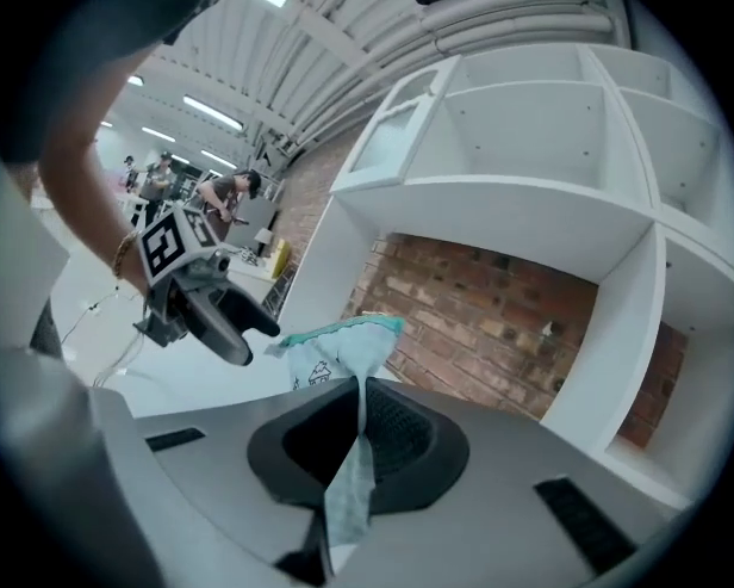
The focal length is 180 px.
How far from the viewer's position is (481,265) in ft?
1.535

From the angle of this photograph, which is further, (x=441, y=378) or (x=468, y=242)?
(x=441, y=378)

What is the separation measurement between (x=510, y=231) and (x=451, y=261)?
259 mm

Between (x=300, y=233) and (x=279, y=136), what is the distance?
2.737 meters

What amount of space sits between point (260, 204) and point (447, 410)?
8.972 ft

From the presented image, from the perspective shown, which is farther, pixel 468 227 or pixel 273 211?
pixel 273 211

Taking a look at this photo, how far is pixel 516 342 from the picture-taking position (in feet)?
1.197

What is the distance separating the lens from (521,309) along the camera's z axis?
0.374 meters

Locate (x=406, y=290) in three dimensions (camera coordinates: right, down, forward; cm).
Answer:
(14.2, -1.3, 62.6)

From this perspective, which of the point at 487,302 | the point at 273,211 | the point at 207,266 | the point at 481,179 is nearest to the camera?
the point at 207,266

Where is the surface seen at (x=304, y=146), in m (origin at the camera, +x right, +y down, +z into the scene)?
(-1.029, -2.442, 2.353)

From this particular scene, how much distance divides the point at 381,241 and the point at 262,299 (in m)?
1.049

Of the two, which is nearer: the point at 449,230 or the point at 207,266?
the point at 207,266

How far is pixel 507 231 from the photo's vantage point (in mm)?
286

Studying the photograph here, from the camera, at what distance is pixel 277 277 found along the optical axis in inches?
53.77

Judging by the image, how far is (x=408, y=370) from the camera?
0.545m

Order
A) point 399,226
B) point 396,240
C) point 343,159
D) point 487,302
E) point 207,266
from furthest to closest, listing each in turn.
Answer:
point 343,159 → point 396,240 → point 399,226 → point 487,302 → point 207,266

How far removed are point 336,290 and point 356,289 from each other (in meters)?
0.152

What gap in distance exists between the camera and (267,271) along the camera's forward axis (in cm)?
143.5

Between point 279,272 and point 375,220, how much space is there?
1089 millimetres

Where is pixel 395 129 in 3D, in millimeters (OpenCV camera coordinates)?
(78, -447, 380)

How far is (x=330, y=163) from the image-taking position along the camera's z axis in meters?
1.515

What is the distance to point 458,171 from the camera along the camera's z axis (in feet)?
1.363
